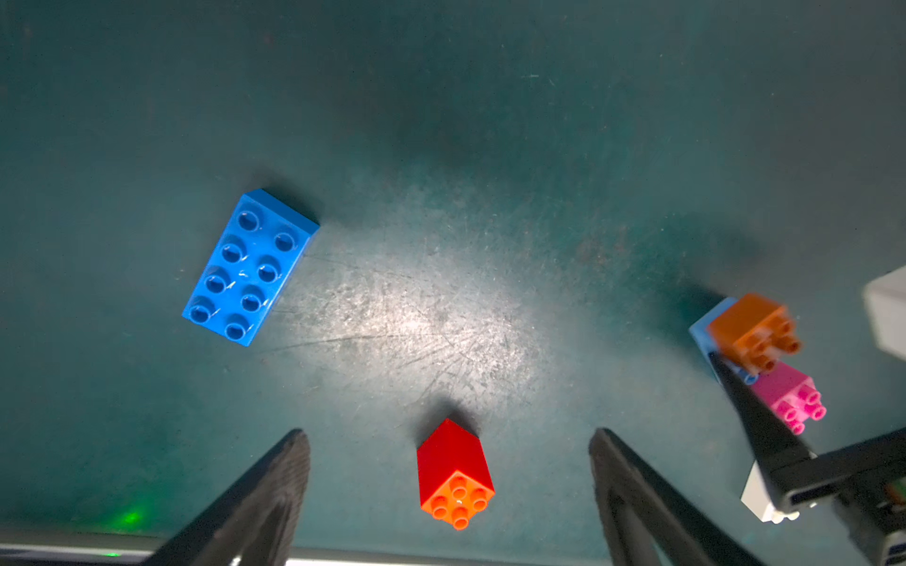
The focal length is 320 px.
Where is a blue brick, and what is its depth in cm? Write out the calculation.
Location: (251, 267)
Opposite edges: (211, 330), (285, 204)
Size in the image = sqrt((285 - 211)^2 + (330 - 204)^2) = 146 px
True size ≈ 6.5 cm
Distance from the camera = focal length * true size / size in the image = 320 * 6.5 / 146 = 14.2 cm
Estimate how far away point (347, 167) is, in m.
0.154
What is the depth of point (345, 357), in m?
0.184
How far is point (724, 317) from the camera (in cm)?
19.2
